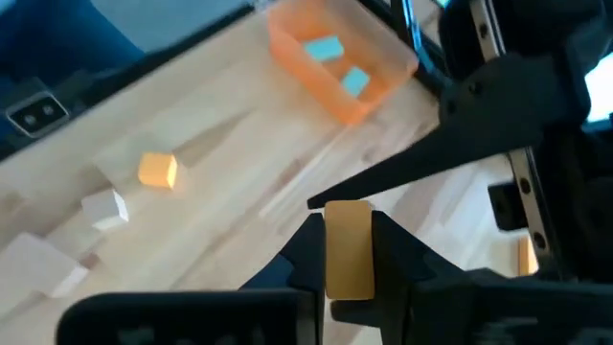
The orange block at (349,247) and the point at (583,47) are 9.6cm apart.
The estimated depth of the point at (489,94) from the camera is 10.2cm.
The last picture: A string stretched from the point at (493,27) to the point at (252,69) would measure 36.5cm.
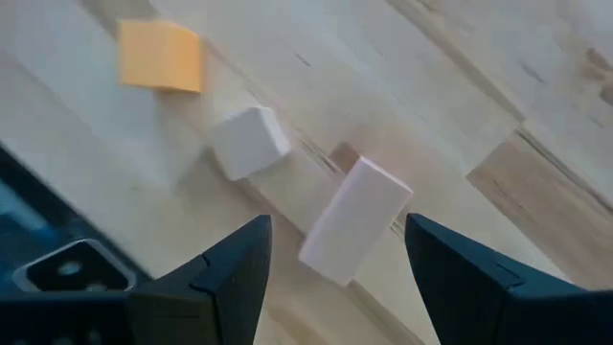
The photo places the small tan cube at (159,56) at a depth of 15.0cm.
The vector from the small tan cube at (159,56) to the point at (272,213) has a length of 10.3cm.
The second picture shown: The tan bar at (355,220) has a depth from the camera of 16.3cm.
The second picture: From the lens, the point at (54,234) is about 18.6cm away.
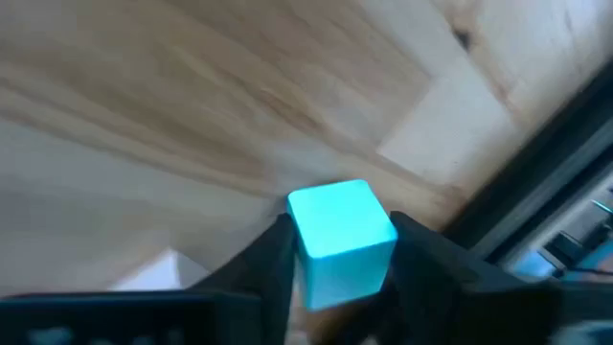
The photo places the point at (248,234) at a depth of 12.1cm.
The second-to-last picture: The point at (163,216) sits 19.4cm from the camera.
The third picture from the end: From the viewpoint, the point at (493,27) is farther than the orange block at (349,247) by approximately 2.3cm.
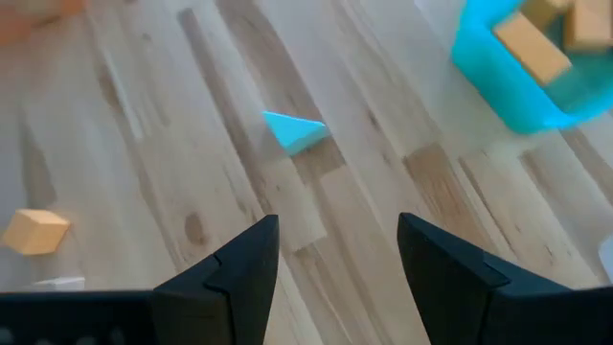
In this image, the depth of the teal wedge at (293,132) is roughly 26.3cm.
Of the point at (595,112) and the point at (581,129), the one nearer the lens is the point at (595,112).
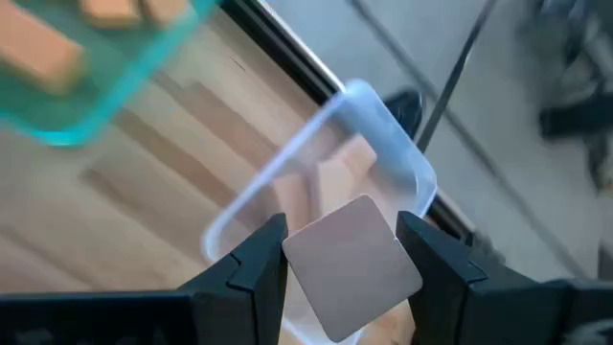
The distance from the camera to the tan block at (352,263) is 8.3cm.
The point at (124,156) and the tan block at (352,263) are 20.4cm apart.
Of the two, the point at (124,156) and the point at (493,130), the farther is the point at (493,130).
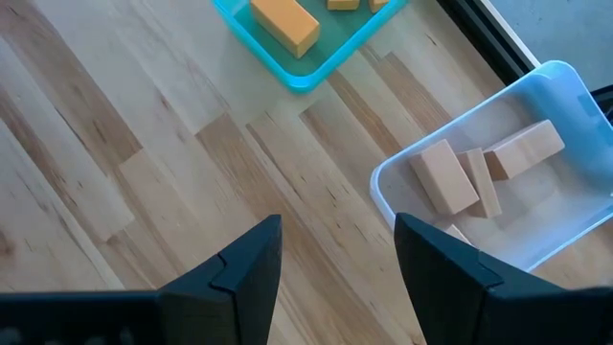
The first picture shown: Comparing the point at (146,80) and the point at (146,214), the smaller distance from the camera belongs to the point at (146,214).
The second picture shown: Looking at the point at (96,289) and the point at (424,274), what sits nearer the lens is the point at (424,274).
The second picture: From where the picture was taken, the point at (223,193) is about 18.8cm away.
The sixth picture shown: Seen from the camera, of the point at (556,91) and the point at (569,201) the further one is the point at (569,201).
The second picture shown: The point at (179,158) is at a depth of 18.7cm.
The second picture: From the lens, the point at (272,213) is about 18.7cm away.
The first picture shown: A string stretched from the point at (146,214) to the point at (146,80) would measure 17.6cm.
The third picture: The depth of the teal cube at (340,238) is 9.1cm.
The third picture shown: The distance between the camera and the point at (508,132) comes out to 15.3cm.
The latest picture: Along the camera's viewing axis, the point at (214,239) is 28.9cm out.
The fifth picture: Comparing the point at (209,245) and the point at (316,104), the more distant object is the point at (316,104).
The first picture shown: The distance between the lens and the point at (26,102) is 30.0cm.
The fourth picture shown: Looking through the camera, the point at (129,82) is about 32.1cm away.
